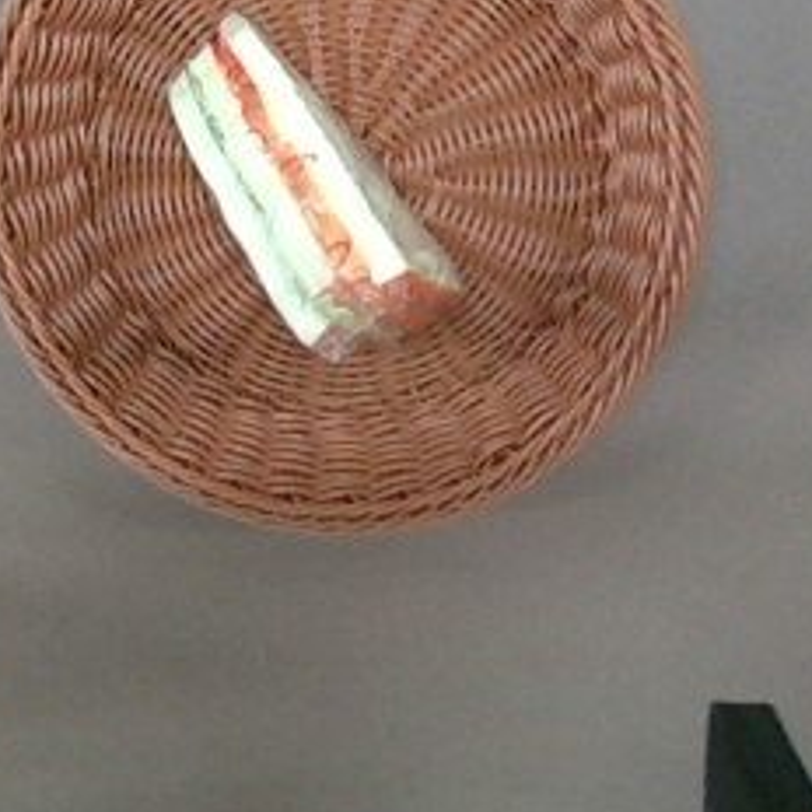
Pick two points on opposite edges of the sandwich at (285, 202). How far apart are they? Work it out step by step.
Real span ≈ 5.8 cm
Edges: (234, 243), (355, 147)
Span in the image = sqrt((355 - 234)^2 + (243 - 147)^2) = 154 px
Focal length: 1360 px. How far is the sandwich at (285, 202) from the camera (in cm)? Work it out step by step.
Depth = focal length * real span / span in the image = 1360 * 5.8 / 154 = 51.2 cm
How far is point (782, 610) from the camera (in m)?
0.629
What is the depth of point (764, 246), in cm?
59.6
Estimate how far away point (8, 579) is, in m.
0.633
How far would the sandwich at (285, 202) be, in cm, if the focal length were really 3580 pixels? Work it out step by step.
Depth = focal length * real span / span in the image = 3580 * 5.8 / 154 = 134.8 cm
